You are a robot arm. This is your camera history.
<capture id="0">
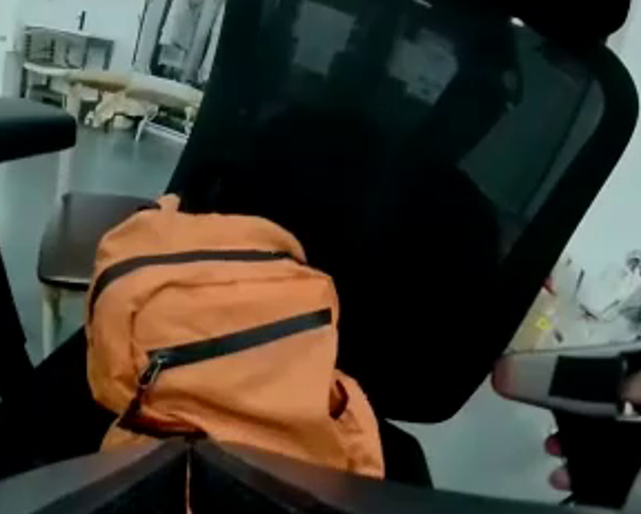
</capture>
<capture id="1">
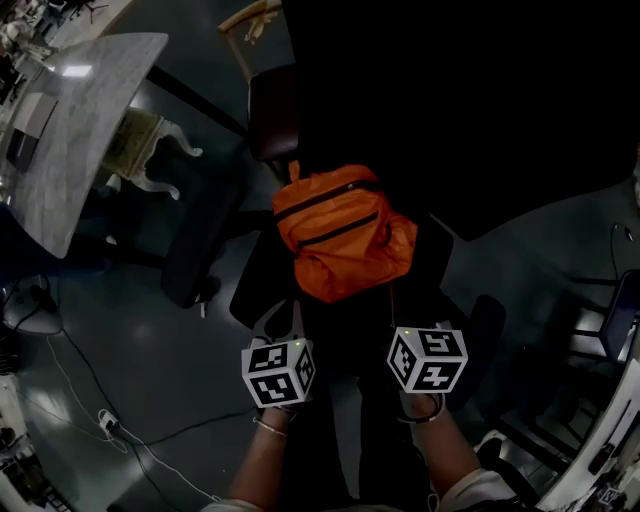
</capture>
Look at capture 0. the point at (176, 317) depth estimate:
0.215 m
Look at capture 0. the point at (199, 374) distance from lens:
0.214 m
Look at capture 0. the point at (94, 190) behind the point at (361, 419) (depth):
1.215 m
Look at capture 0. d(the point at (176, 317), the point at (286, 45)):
0.301 m
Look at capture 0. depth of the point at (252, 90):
0.339 m
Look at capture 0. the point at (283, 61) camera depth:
0.339 m
